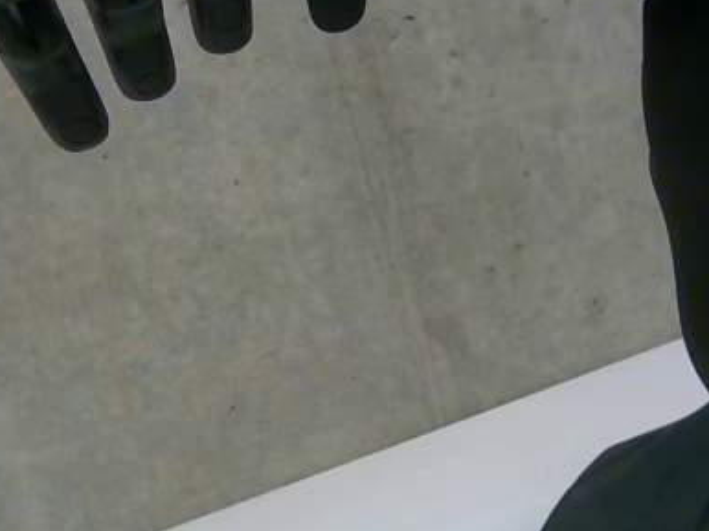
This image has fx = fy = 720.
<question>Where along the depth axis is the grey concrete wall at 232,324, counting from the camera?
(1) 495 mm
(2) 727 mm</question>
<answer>2</answer>
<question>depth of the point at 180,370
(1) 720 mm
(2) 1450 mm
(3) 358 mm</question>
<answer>1</answer>
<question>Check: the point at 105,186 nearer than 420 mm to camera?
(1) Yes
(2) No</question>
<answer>2</answer>
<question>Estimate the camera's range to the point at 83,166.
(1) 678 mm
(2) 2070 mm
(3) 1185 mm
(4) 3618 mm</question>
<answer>1</answer>
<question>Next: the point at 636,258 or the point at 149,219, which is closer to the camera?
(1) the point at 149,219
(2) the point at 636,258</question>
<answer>1</answer>
